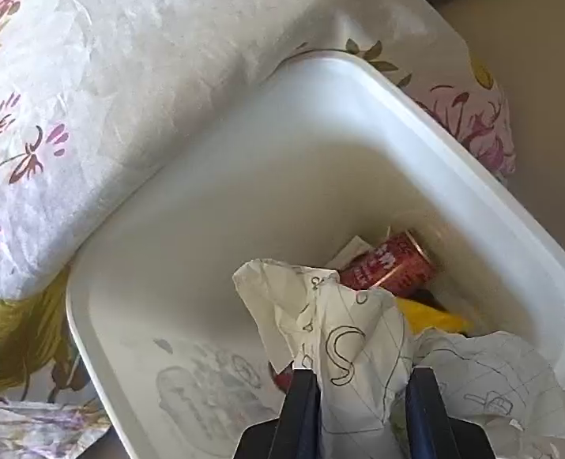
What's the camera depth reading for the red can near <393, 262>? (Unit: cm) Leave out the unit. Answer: 40.0
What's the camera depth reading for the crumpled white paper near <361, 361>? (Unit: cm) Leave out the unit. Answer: 10.9
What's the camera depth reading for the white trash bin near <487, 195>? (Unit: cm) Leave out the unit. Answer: 19.7
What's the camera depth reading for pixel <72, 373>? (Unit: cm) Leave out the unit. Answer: 31.6
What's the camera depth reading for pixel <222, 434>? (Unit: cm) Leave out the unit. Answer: 29.7
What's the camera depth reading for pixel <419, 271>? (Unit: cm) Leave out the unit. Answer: 39.5
